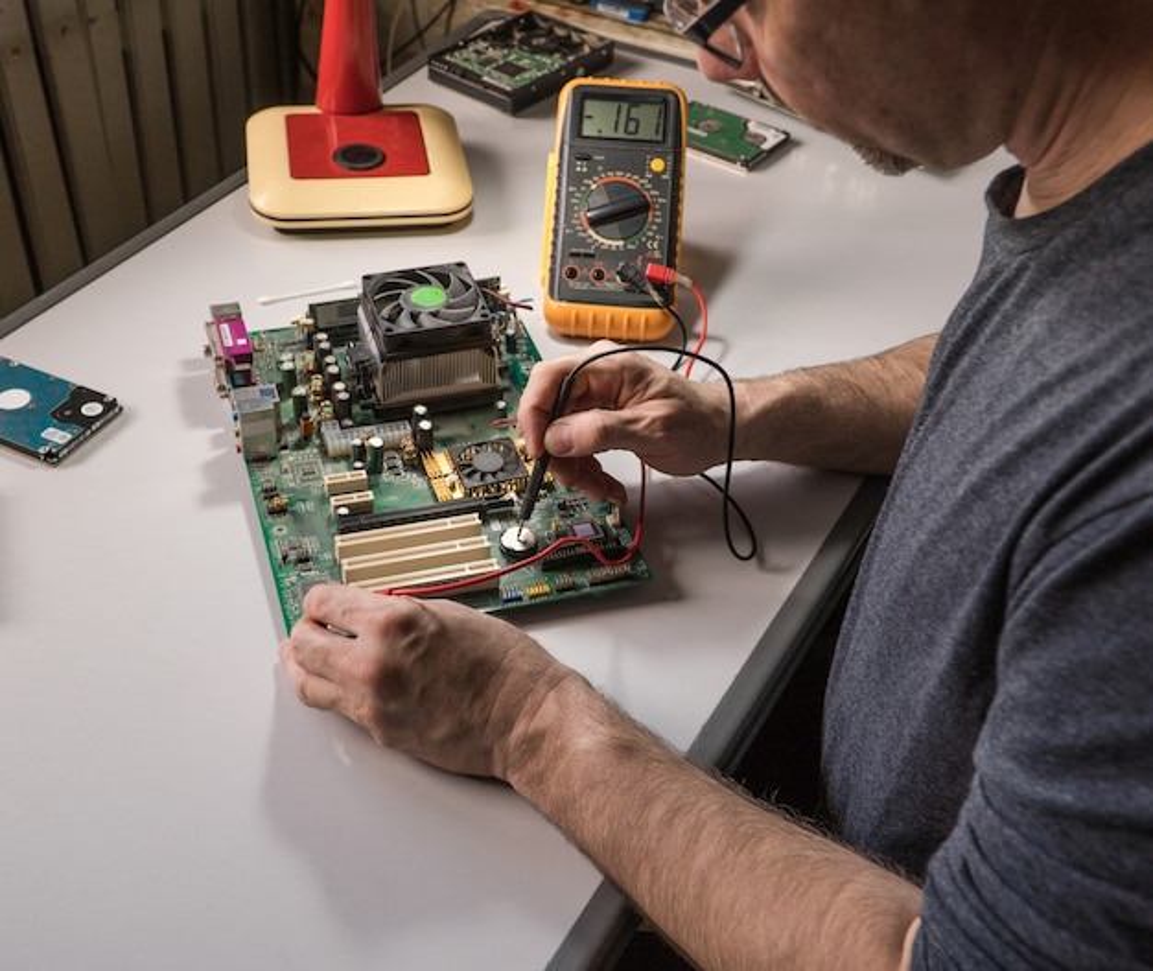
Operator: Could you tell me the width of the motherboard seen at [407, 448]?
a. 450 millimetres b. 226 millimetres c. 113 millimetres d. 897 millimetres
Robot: b
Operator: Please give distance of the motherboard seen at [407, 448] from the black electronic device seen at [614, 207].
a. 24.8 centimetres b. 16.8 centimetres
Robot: a
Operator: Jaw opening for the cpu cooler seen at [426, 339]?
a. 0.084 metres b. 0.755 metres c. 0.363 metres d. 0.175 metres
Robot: a
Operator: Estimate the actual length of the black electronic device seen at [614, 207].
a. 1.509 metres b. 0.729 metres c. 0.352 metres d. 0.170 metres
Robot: d
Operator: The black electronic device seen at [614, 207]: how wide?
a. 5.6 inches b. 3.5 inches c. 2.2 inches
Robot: b
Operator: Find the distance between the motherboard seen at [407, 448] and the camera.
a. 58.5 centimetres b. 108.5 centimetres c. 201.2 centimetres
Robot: b
